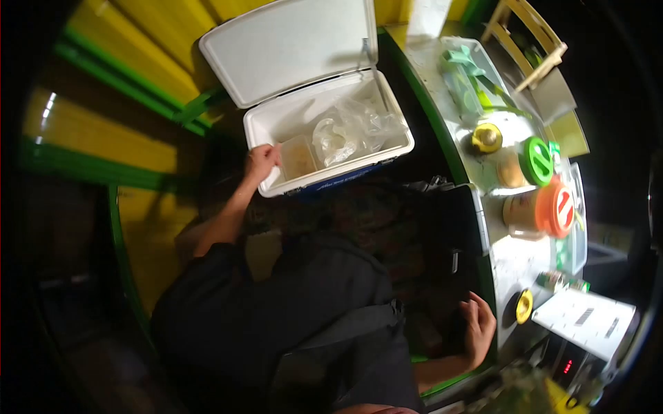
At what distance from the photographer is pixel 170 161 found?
3.816ft

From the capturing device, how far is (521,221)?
415 mm

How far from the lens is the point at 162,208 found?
1.019 m

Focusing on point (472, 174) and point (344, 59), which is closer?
point (472, 174)

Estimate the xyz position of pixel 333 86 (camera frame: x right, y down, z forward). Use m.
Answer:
(-0.024, -0.379, 0.639)

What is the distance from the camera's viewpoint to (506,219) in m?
0.481

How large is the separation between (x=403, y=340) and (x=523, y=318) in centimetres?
58.4

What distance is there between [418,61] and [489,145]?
1.141 ft

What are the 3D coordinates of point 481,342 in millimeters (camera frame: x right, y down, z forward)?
(285, 289, 287)

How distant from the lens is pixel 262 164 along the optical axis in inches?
19.99

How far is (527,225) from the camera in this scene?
388mm

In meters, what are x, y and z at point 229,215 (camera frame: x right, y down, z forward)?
(-0.247, 0.034, 0.429)

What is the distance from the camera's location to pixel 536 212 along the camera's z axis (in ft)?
1.147

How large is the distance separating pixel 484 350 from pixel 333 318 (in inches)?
14.02

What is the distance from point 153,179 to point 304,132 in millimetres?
1074

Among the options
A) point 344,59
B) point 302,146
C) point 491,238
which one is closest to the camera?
point 491,238

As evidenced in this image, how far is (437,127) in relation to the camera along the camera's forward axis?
0.575m

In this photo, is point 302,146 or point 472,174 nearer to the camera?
point 472,174

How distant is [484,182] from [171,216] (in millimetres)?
1671

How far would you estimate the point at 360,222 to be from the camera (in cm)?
141.4

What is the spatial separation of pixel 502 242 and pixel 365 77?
2.269ft

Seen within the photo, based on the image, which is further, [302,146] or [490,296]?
[302,146]

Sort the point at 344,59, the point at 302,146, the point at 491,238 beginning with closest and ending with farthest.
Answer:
the point at 491,238, the point at 344,59, the point at 302,146
